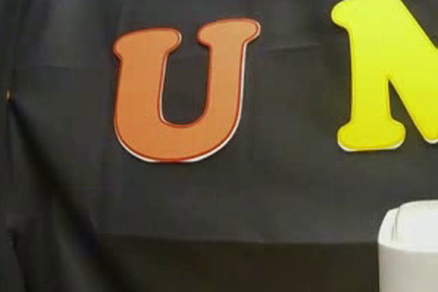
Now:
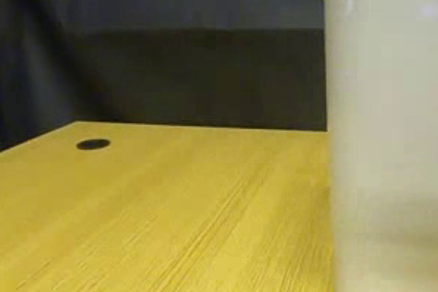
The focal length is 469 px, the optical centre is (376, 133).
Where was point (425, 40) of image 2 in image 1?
out of view
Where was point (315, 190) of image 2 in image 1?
out of view
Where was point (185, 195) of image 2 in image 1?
out of view
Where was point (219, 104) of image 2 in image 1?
out of view
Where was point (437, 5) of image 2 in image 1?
out of view
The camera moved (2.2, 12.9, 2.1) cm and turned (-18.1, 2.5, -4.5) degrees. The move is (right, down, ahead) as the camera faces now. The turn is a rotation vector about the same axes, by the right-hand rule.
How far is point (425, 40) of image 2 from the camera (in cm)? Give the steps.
Same point in image 1: out of view, so can't triangulate
Depth by eye ≈ 22.6 cm
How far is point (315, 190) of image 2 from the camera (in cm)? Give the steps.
Same point in image 1: out of view, so can't triangulate
Depth by eye ≈ 49.8 cm
